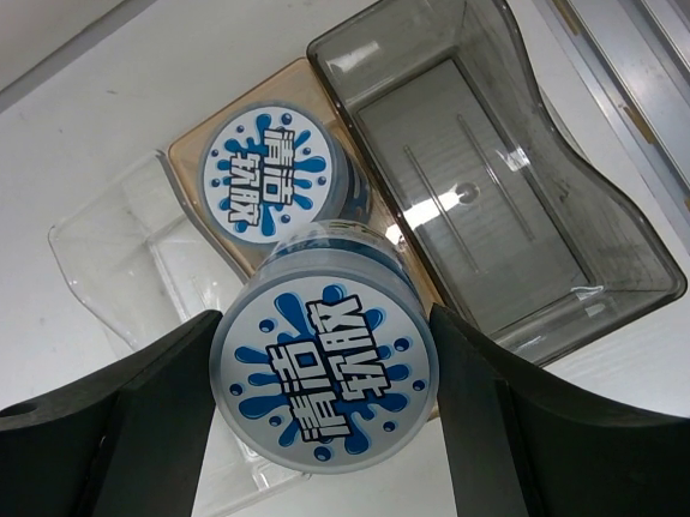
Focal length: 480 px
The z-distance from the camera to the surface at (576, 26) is ten inches.
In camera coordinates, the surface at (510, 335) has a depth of nine inches.
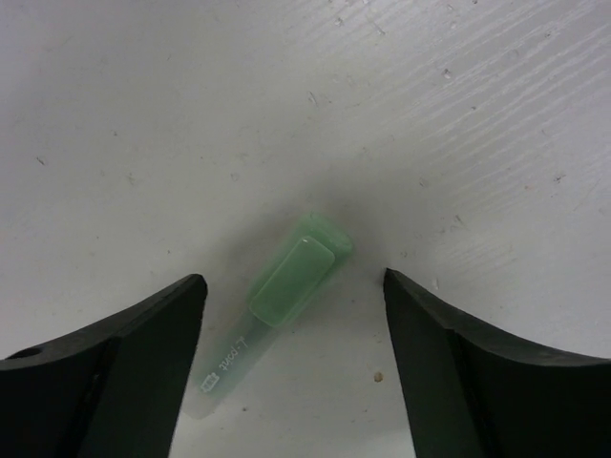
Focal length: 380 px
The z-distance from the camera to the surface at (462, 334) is three inches.
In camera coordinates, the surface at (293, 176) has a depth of six inches.
